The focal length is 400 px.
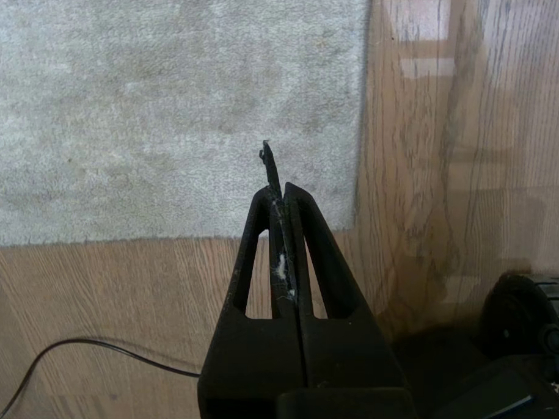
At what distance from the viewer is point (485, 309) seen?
557 millimetres

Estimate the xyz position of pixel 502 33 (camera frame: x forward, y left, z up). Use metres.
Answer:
(0.425, -0.228, 0.181)

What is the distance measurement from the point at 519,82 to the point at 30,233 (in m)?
0.601

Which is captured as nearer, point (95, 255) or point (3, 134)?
point (3, 134)

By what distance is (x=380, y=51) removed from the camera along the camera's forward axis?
42.6cm

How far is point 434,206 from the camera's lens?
1.641 ft

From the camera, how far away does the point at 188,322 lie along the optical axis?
551 millimetres

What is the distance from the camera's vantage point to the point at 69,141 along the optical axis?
435 mm

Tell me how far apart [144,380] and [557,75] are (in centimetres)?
66.8

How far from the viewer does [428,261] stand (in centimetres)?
53.2

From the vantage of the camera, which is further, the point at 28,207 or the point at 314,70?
the point at 28,207

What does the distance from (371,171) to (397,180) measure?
3.4cm

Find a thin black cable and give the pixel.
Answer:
[102,343]

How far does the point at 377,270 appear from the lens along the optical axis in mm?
534

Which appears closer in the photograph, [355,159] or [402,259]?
[355,159]

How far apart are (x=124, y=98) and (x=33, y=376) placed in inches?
18.82

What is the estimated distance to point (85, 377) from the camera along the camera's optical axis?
23.22 inches

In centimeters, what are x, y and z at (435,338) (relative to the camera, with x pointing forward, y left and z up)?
(56.6, -21.7, -18.1)
